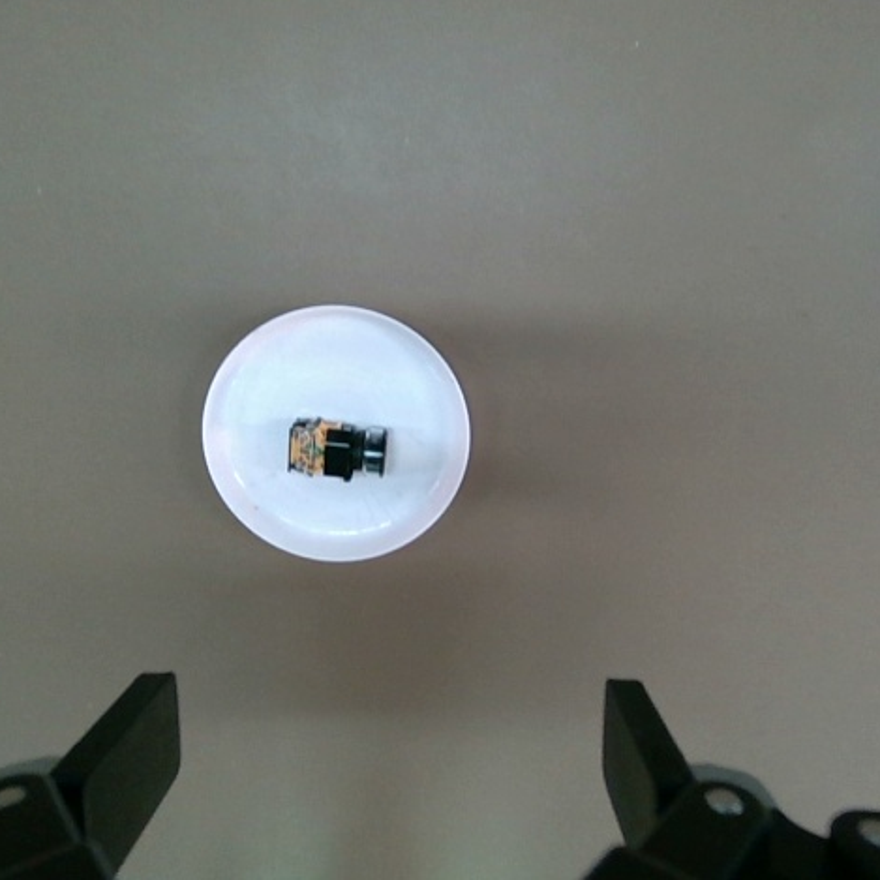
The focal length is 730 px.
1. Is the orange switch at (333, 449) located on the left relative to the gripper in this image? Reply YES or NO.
YES
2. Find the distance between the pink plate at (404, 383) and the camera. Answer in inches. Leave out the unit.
20.1
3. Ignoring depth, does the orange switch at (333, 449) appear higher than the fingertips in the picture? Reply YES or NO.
YES
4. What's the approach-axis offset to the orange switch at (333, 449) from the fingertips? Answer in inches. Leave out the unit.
13.1
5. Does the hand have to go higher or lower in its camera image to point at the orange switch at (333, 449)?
up
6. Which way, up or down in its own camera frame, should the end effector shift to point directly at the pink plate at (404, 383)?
up
